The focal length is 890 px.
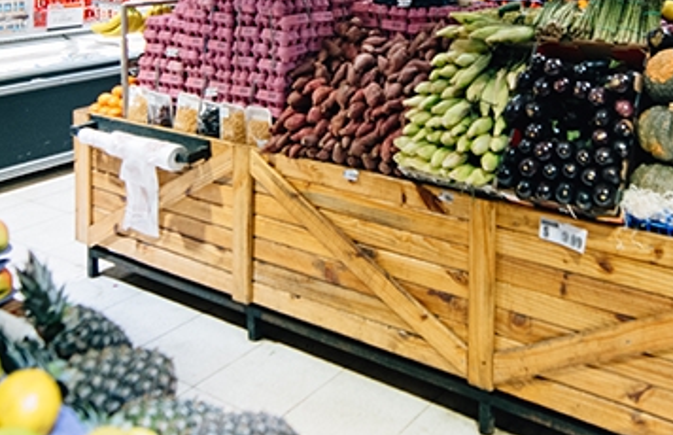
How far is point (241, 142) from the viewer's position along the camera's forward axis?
4265 millimetres

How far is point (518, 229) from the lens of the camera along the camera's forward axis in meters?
3.32

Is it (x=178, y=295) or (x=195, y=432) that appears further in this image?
(x=178, y=295)

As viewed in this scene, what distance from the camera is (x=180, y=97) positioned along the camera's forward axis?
4538 mm

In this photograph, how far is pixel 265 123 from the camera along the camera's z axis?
4154 millimetres

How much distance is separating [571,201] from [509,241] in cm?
32

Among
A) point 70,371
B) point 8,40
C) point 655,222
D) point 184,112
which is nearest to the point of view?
point 70,371

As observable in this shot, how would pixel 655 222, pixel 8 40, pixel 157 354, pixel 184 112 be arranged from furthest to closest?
1. pixel 8 40
2. pixel 184 112
3. pixel 655 222
4. pixel 157 354

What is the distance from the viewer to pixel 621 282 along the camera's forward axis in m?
3.12

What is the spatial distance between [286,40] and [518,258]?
1582 mm

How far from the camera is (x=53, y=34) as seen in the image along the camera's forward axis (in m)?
8.08

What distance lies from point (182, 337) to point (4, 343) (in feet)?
8.31

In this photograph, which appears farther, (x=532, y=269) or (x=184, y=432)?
(x=532, y=269)

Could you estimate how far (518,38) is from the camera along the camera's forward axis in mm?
3511

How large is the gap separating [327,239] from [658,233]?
141 centimetres

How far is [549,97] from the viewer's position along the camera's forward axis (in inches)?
127

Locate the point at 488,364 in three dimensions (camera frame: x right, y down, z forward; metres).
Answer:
(0.58, 0.56, 3.47)

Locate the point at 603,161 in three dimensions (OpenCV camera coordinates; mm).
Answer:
(911, -193, 3069)

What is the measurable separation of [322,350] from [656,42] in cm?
200

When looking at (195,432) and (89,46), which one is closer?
(195,432)

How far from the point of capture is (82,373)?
73.1 inches

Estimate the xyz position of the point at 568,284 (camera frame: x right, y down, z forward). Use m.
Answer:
(0.83, 0.24, 3.25)

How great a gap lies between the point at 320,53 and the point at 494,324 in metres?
1.64
